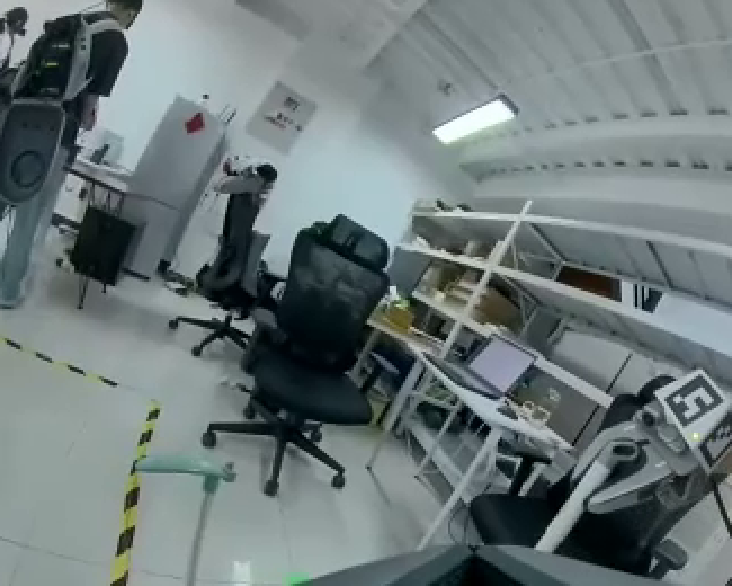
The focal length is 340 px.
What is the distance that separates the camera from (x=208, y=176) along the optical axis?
11.219 feet

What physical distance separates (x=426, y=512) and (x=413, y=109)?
4.102 m

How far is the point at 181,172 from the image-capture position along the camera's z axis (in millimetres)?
3024

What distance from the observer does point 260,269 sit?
98.24 inches

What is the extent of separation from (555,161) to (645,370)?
7.682 feet

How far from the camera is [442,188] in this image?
166.08 inches

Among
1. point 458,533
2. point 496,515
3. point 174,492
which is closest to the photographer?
point 496,515

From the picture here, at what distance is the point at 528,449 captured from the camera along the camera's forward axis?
955 millimetres

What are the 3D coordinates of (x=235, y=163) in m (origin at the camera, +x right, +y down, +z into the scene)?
(-0.832, -0.825, 2.232)

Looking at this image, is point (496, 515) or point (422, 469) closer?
point (496, 515)

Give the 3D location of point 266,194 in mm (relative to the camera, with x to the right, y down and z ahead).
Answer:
(-643, -636, 2315)

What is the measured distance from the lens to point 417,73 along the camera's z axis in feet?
11.061

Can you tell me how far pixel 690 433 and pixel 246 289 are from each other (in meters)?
2.363

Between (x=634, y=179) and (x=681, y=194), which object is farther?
(x=634, y=179)

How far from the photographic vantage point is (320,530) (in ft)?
3.830

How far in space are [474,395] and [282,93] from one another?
11.672 ft

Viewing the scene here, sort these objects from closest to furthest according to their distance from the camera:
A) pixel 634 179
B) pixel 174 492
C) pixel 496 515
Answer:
pixel 496 515 < pixel 174 492 < pixel 634 179

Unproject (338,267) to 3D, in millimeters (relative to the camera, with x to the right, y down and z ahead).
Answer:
(-133, -128, 1758)

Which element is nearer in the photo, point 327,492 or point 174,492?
point 174,492

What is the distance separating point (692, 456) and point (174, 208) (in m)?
3.624

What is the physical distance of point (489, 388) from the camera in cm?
142.5

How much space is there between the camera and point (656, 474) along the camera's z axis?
0.730 ft

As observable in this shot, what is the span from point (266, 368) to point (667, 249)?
1.999 metres
